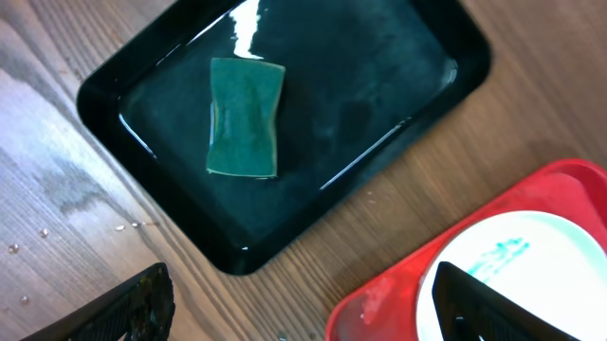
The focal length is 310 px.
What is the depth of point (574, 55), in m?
0.28
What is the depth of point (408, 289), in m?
0.29
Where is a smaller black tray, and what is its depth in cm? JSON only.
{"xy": [384, 58], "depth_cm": 26.3}
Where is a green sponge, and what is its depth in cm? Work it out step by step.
Position in the image: (245, 79)
Endpoints: (240, 175), (248, 59)
Span in the image = sqrt((248 - 240)**2 + (175 - 59)**2) = 116 px
True span ~ 8.7 cm
Distance from the camera = focal length * true span / span in the image = 310 * 8.7 / 116 = 23.2 cm
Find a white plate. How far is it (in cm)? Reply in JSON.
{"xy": [525, 251], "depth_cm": 28.5}
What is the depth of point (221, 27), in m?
0.25
